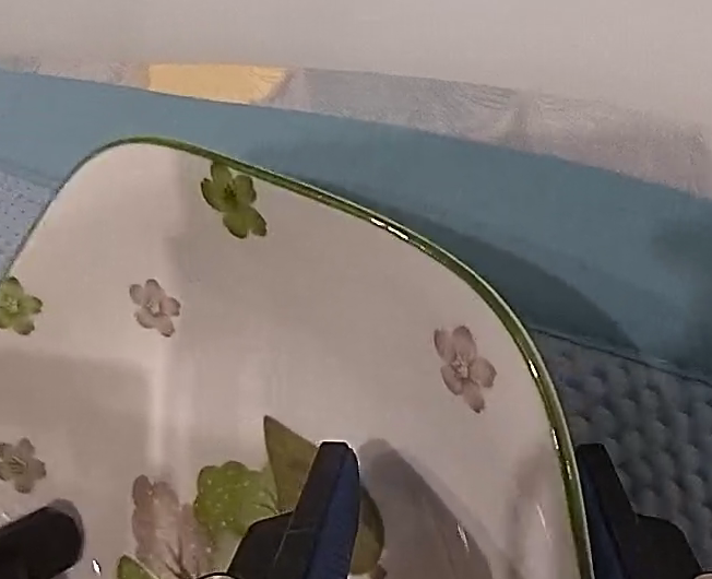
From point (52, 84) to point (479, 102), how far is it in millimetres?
190

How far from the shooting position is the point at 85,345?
168mm

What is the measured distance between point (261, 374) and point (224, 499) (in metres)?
0.033

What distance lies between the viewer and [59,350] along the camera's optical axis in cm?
16.8

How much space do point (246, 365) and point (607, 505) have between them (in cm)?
8.9

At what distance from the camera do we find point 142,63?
249 millimetres

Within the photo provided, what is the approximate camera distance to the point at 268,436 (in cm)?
15.0

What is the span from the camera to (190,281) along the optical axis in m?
0.156

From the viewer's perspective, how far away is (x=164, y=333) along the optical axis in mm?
163

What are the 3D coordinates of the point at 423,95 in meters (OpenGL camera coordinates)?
(0.020, 0.059, -0.199)

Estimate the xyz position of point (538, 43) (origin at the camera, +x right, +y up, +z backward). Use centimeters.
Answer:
(5.6, 7.8, -19.5)

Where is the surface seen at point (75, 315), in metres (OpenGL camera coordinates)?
(-0.074, -0.007, -0.167)

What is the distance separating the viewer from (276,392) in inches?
5.87

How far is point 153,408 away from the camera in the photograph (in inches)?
6.49

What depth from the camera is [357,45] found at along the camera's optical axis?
0.216 meters
